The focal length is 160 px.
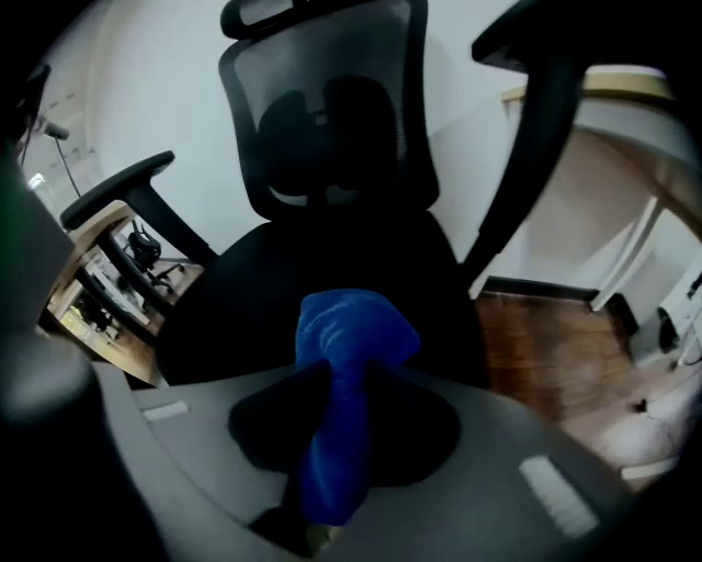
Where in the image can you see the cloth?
[349, 330]

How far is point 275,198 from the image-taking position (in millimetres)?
414

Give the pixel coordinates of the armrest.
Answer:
(538, 144)

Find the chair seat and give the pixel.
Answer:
(258,291)

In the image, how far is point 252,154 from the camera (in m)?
0.321

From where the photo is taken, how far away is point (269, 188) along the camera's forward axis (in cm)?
39.0

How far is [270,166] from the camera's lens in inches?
13.65
